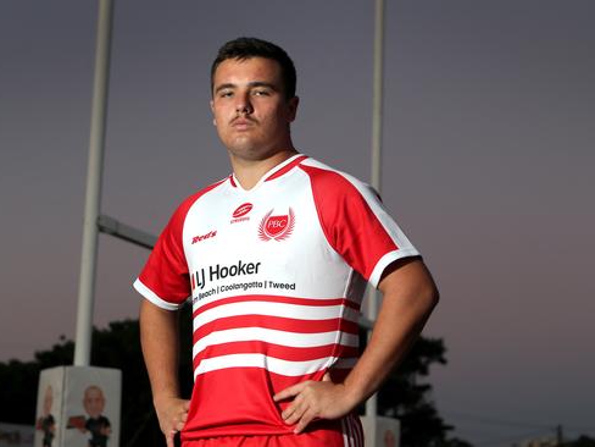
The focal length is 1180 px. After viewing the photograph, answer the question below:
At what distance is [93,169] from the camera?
21.2 feet

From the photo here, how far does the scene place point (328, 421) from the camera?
2.42m

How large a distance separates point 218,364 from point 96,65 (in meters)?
4.45

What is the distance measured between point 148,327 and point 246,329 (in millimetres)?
468

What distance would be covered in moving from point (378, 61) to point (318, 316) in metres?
9.33

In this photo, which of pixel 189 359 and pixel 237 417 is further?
pixel 189 359

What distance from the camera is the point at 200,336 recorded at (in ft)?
8.36

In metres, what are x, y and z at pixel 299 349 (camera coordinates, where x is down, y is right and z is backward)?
(0.26, 0.00, -2.41)

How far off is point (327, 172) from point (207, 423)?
0.59 meters

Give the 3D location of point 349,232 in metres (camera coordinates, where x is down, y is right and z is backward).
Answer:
(0.02, 0.11, -2.43)

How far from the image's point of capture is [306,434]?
240 centimetres

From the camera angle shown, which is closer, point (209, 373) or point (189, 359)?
point (209, 373)

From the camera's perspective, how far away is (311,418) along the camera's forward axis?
7.71 ft

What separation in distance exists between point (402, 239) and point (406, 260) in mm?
43

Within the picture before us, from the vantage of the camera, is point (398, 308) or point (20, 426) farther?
point (20, 426)

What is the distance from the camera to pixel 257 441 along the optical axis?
2413mm

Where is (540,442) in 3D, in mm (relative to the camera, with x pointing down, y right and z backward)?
(11526, 12807, -62573)

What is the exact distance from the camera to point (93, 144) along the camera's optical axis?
6504mm

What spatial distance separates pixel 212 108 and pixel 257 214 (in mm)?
276

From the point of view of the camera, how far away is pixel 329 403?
234 centimetres

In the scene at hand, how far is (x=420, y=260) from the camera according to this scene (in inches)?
95.7
